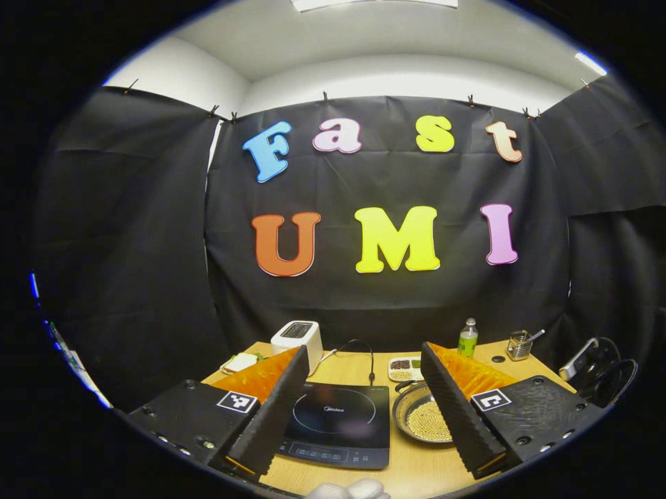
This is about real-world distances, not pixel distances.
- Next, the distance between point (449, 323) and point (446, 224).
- 47.4 centimeters.
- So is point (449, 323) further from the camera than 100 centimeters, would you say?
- No.
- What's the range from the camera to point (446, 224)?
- 81.6 centimeters.
